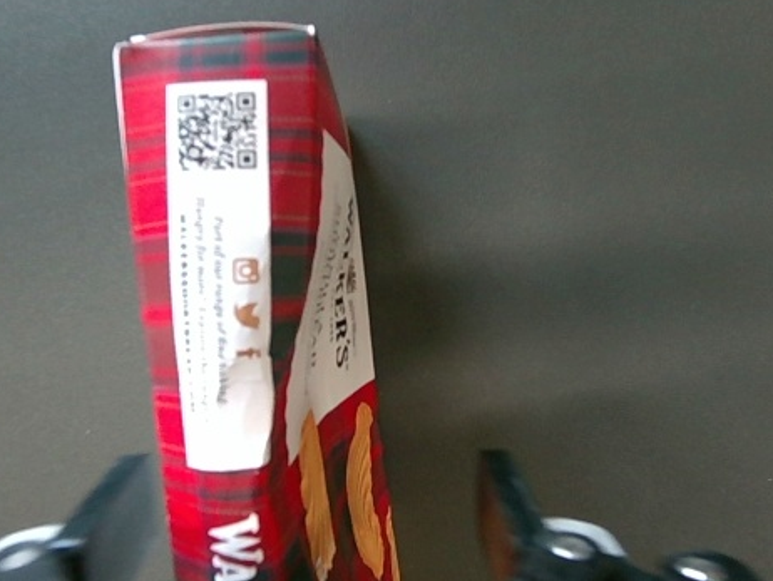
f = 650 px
Work out how much the end effector should move sideways and vertically to point at the red cookie box at <256, 349>.
Move the gripper 0.006 meters to the left and 0.043 meters up.
How far is the red cookie box at <256, 349> from me, looking through this camera?
Approximately 0.114 meters.
